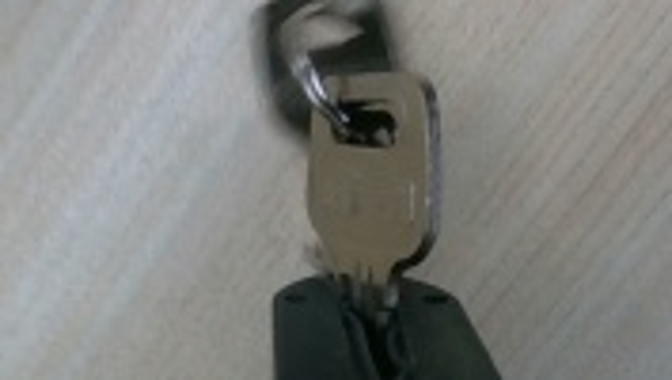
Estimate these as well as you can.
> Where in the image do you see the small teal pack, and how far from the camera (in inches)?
I don't see any small teal pack in this image.
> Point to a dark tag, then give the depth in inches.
(324, 43), 4.9 inches
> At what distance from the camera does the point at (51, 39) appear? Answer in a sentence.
The estimated depth of the point at (51, 39) from the camera is 5.0 inches.
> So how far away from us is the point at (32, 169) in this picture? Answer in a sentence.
The picture puts the point at (32, 169) at a depth of 5.0 inches.
